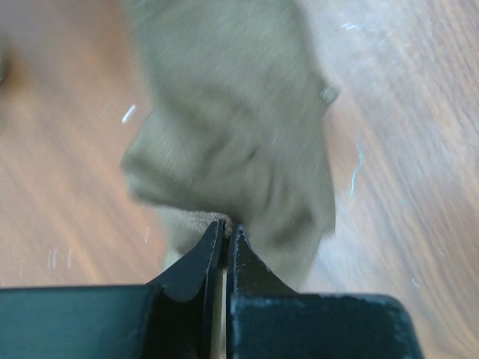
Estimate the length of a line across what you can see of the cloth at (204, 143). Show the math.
Real span ≈ 14.0 cm
Opposite edges: (133, 142), (324, 145)
Span in the image = sqrt((324 - 133)^2 + (145 - 142)^2) = 191 px
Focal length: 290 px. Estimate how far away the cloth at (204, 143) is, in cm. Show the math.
Depth = focal length * real span / span in the image = 290 * 14.0 / 191 = 21.3 cm
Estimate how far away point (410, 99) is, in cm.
18.3
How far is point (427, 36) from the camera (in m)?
0.172
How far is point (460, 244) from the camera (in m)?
0.202
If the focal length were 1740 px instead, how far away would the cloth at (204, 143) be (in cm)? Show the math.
Depth = focal length * real span / span in the image = 1740 * 14.0 / 191 = 127.5 cm
